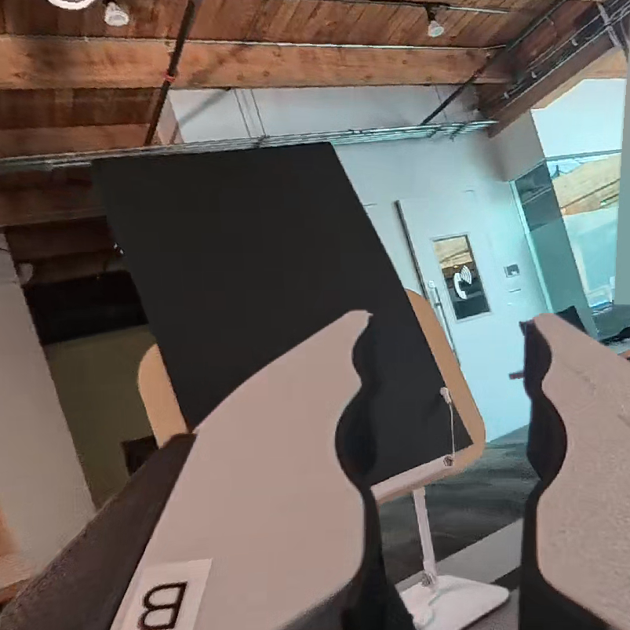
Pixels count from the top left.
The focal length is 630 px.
For this image, determine the depth of pixel (289, 568). (in cm) Answer in a sentence.
The camera's distance to pixel (289, 568) comes out to 7.7 cm.
How far is pixel (329, 35) located from pixel (314, 422) in cm? Answer in a sentence.
Going straight from pixel (329, 35) to pixel (314, 422) covers 530.7 cm.
I need the depth offset of pixel (147, 148) relative to pixel (344, 307), please. (in cm) Answer in a sentence.
The range offset of pixel (147, 148) beyond pixel (344, 307) is 428.3 cm.
Say the depth of pixel (314, 422). (in cm) Answer in a sentence.
Measured from the camera, pixel (314, 422) is 10.4 cm away.
what is distance between pixel (344, 307) and pixel (289, 568)
(in cm) Answer in a sentence.
In the real scene, pixel (344, 307) and pixel (289, 568) are separated by 67.1 cm, point to point.
What's the camera depth reading for pixel (329, 35) in cm? Answer in a sentence.
In camera coordinates, pixel (329, 35) has a depth of 499.0 cm.
Is pixel (256, 216) further away from the camera than pixel (228, 506)?
Yes
